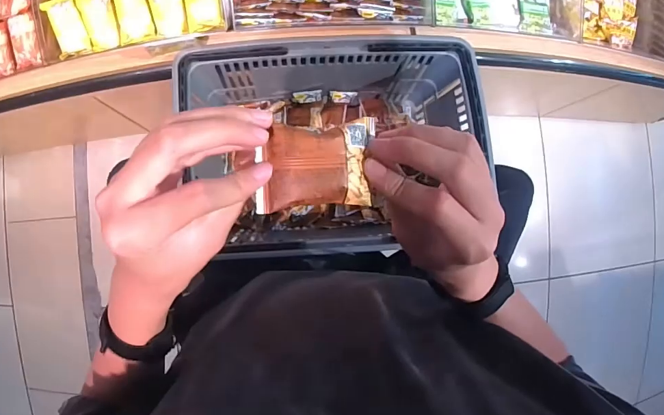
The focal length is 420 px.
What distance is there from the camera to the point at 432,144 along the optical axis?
228 millimetres

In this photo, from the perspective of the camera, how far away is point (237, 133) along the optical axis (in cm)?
21.1

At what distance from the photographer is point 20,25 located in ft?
1.59

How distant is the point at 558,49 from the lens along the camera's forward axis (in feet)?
2.16

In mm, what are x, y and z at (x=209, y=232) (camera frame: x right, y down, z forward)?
(-72, 14, 241)

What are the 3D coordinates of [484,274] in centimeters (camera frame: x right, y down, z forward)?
(13.0, 5.4, 33.6)

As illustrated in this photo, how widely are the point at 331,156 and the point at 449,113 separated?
0.54m

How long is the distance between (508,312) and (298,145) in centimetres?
25.1

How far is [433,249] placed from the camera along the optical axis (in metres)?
0.27

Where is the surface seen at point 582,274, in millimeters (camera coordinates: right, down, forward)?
(880, 210, 1258)

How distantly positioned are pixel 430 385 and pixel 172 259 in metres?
0.18

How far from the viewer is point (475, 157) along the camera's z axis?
233 millimetres

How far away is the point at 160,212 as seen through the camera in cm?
19.5

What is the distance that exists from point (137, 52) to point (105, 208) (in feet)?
1.53

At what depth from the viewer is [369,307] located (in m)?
0.36

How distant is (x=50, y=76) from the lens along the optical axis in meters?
0.57
